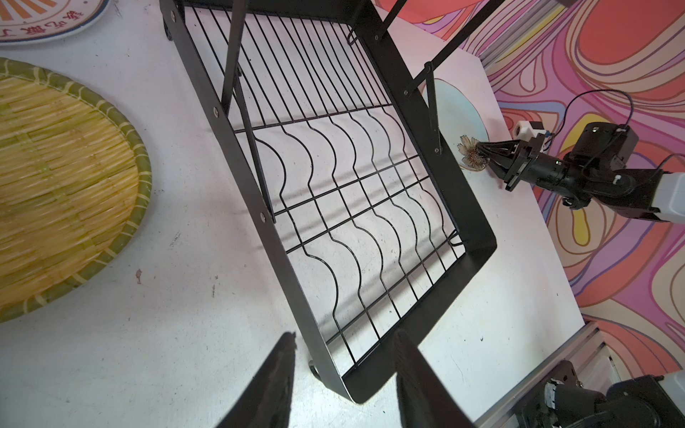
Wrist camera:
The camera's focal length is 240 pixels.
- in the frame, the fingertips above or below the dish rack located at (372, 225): below
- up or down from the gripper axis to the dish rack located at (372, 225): down
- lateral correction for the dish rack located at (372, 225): right
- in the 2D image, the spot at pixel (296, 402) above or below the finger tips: below
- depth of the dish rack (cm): 31.0
